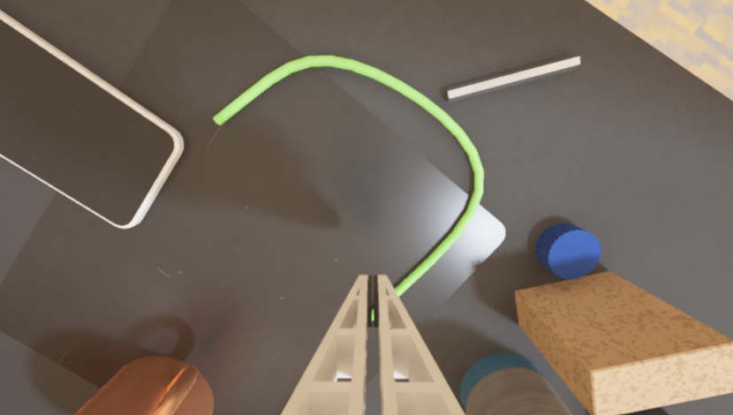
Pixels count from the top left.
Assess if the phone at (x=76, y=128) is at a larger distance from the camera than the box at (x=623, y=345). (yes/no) yes
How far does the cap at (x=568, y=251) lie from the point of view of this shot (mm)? 203 millimetres
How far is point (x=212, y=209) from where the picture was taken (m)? 0.210 metres
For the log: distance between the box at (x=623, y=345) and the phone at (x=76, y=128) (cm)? 32.7 centimetres
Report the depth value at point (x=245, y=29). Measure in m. 0.185 metres
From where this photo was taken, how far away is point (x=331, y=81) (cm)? 19.2 centimetres
